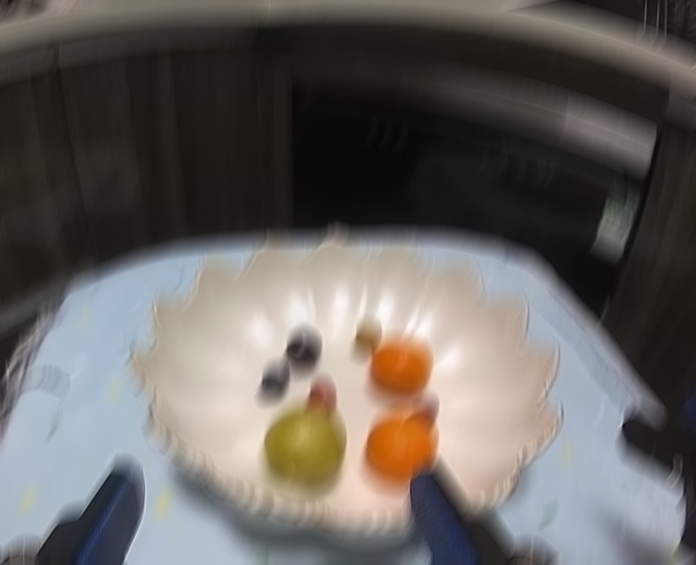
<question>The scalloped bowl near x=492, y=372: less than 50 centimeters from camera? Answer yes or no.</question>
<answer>Yes.</answer>
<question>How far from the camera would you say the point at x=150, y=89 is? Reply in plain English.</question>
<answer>From the viewpoint of this photo, the point at x=150, y=89 is 54.2 centimeters away.</answer>
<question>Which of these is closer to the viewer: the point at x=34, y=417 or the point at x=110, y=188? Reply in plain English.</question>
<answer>Measured from the camera, the closer of the point at x=34, y=417 and the point at x=110, y=188 is the point at x=34, y=417.</answer>
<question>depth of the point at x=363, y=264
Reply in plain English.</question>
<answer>The camera sees the point at x=363, y=264 at a depth of 39.5 centimeters.</answer>
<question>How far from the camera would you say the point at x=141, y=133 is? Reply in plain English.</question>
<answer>The camera is separated from the point at x=141, y=133 by 55.8 centimeters.</answer>
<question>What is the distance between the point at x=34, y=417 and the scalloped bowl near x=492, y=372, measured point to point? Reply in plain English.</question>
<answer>The point at x=34, y=417 and the scalloped bowl near x=492, y=372 sit about 35.5 centimeters from each other.</answer>
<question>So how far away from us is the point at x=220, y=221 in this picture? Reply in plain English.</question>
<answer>In this image, the depth of the point at x=220, y=221 is roughly 75.2 centimeters.</answer>
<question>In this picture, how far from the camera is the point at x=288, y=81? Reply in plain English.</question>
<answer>The depth of the point at x=288, y=81 is 71.2 centimeters.</answer>
